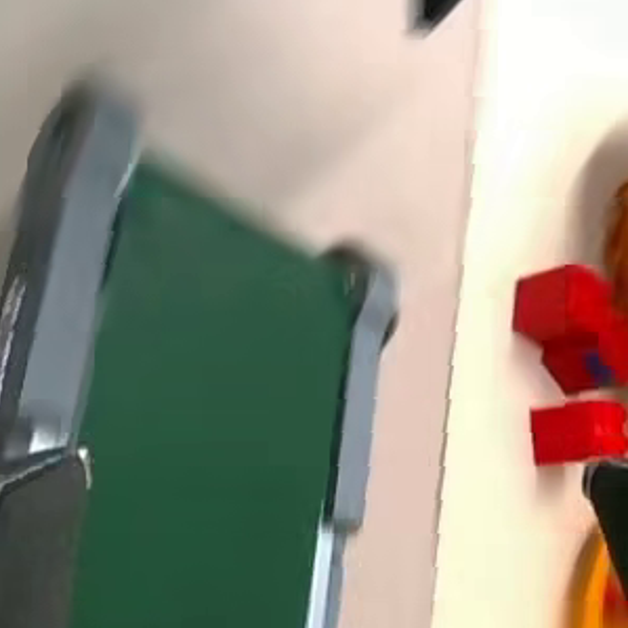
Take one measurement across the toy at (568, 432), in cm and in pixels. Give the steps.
Actual size: about 4.6 cm
Edges: (531, 437), (625, 426)
Size in pixels = sqrt((625 - 531)^2 + (437 - 426)^2) = 95 px
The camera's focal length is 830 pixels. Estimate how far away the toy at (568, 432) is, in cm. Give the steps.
Depth = focal length * actual size / size in pixels = 830 * 4.6 / 95 = 40.2 cm
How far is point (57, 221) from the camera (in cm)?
19.4
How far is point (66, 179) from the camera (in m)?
0.20
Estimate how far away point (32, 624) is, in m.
0.08
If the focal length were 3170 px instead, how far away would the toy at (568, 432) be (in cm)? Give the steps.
Depth = focal length * actual size / size in pixels = 3170 * 4.6 / 95 = 153.5 cm
